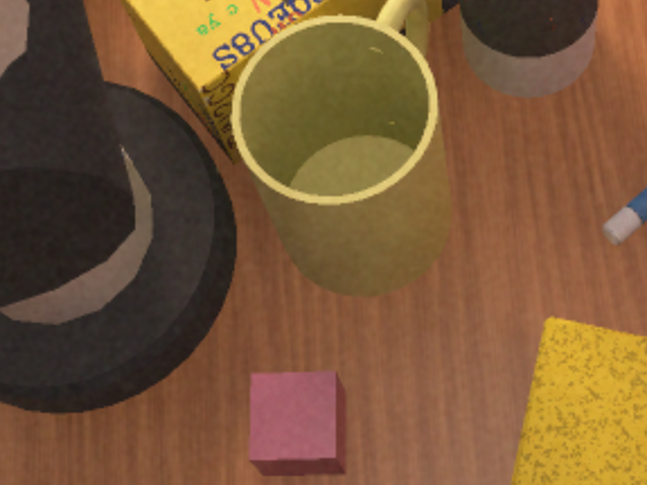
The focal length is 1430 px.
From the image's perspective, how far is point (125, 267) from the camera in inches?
22.86

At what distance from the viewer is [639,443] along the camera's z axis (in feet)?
1.826

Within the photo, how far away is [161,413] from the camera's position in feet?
2.002

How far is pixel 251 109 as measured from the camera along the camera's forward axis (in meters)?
0.548

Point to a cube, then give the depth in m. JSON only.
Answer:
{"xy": [298, 422], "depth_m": 0.566}

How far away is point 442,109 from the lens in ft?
2.099

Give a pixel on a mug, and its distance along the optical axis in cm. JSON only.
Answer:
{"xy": [350, 138], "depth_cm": 63.7}
